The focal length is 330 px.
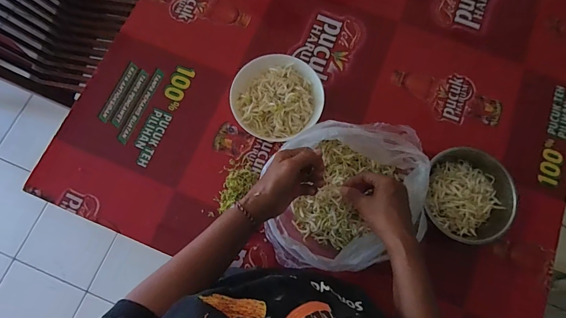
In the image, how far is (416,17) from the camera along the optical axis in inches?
24.13

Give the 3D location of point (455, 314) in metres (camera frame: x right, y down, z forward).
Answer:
(0.265, 0.238, 0.500)

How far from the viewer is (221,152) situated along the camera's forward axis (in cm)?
53.6

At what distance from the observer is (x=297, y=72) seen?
1.740 feet

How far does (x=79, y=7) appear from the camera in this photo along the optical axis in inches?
40.36

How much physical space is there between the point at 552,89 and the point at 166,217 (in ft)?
2.309

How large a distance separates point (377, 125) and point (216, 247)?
26.4 centimetres

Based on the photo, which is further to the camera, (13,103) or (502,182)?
(13,103)

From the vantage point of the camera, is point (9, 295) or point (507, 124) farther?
point (9, 295)

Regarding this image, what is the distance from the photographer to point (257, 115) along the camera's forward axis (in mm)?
501

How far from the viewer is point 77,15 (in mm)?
1021

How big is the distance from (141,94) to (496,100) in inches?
24.35

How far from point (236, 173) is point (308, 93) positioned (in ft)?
0.569

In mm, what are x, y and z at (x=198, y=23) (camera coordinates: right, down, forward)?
(-155, -250, 599)

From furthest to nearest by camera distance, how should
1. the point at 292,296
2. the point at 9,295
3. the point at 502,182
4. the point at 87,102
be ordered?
the point at 9,295 → the point at 87,102 → the point at 502,182 → the point at 292,296

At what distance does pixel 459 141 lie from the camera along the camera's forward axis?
1.808ft

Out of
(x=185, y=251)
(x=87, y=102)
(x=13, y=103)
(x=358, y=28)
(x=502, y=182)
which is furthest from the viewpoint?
(x=13, y=103)

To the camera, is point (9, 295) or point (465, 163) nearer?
point (465, 163)

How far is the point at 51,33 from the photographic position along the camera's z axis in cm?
101.2

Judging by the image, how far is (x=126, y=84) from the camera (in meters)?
0.560

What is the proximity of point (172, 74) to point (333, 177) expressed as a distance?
1.077 ft

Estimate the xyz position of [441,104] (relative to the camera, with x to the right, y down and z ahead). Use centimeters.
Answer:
(27.5, -9.5, 56.9)

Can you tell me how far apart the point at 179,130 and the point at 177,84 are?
84mm
